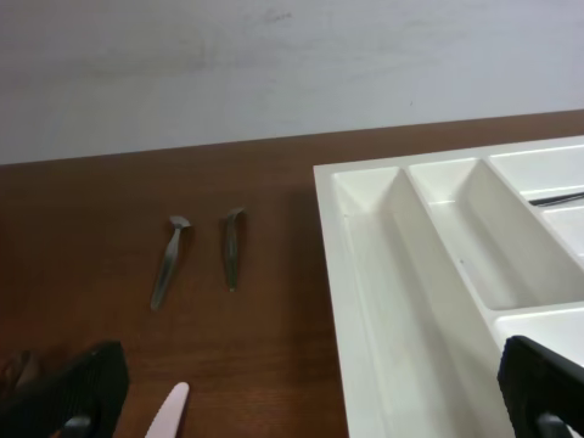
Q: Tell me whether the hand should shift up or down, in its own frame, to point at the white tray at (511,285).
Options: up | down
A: down
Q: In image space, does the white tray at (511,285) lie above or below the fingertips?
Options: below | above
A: above
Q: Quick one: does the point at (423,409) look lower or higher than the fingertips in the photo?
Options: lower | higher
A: lower
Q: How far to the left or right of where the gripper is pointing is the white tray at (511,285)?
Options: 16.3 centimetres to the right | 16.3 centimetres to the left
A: 16.3 centimetres to the right
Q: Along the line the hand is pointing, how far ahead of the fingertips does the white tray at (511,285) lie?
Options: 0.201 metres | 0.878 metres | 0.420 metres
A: 0.201 metres
